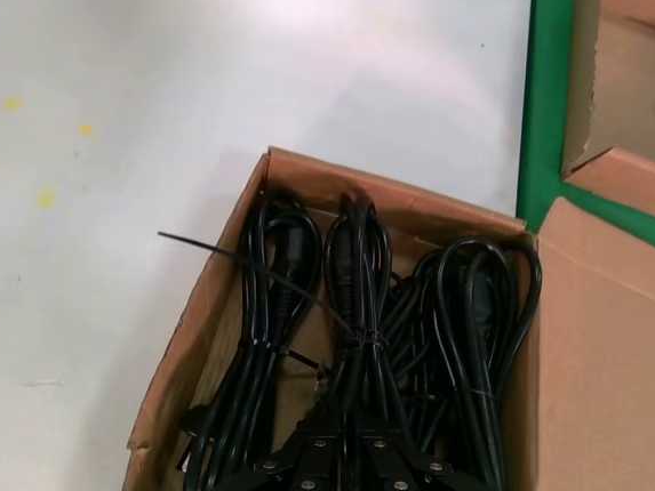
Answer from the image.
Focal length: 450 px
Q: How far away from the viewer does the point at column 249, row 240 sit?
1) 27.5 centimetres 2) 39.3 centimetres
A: 1
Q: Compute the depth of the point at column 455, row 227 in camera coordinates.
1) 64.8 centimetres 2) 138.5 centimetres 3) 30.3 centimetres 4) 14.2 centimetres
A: 3
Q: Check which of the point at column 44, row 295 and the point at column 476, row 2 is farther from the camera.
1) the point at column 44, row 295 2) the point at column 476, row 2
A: 2
